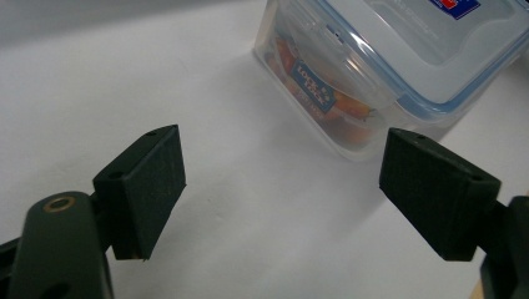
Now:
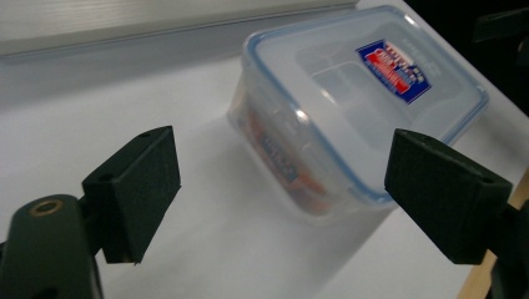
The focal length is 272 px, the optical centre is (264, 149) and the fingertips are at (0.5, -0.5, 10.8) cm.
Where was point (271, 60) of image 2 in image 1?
out of view
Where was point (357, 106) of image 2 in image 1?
[403, 18]
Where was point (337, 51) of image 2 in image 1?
out of view
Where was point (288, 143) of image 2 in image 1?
[325, 63]
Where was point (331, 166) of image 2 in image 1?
[378, 76]
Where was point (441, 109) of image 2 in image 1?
[492, 27]
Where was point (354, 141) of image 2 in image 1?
[402, 50]
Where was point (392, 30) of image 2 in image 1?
out of view
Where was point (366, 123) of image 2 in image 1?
[413, 35]
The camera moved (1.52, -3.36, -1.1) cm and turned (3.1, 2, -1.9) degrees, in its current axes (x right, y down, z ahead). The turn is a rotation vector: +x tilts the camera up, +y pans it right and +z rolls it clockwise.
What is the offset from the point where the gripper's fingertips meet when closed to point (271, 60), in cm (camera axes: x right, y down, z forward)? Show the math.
In image 1: out of view, so can't triangulate
Depth ≈ 15.8 cm
Right of the camera = (x - centre x) × depth / focal length = (271 - 264) × 15.8 / 272 = 0.4 cm
Down from the camera = (y - centre y) × depth / focal length = (60 - 149) × 15.8 / 272 = -5.2 cm
From the fingertips = (right, down, depth) - fingertips = (0.4, -5.2, 15.8) - (0.5, -0.5, 10.8) = (-0.1, -4.7, 5.0) cm
Between the fingers? no
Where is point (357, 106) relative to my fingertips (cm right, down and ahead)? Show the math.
In image 1: (403, 18)
Lens distortion: small
Corrected for the turn = (403, 18) rotated by (-3.1, -2, 1.9) degrees = (392, 42)
Shift in y = 42 - 106 = -64 px
Pixels from centre = 42 - 149 = -107 px
Depth = (focal length × move down - pixels from centre × move ahead) / shift = (272 × (-3.36) - (-107) × (-1.1)) / (-64) = (-913.92 - 117.7) / (-64) = -1031.62 / (-64) = 16.1 cm
Right of the camera = (x - centre x) × depth / focal length = (357 - 264) × 16.1 / 272 = 5.5 cm
Down from the camera = (y - centre y) × depth / focal length = (106 - 149) × 16.1 / 272 = -2.5 cm
From the fingertips = (right, down, depth) - fingertips = (5.5, -2.5, 16.1) - (0.5, -0.5, 10.8) = (5.0, -2.0, 5.3) cm
Between the fingers? no
